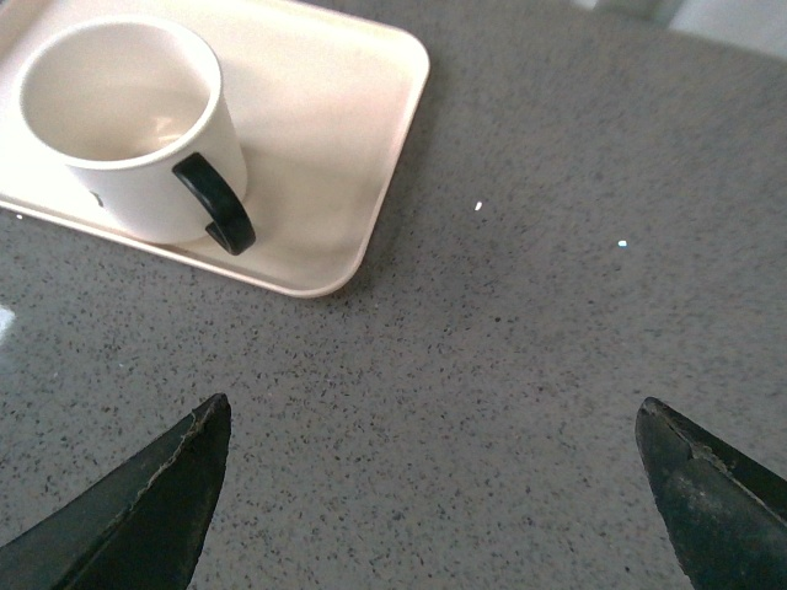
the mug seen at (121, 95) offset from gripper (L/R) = Left by 16 cm.
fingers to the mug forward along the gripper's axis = 21 cm.
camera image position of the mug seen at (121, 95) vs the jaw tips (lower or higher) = Higher.
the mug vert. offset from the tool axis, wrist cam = Up by 3 cm.
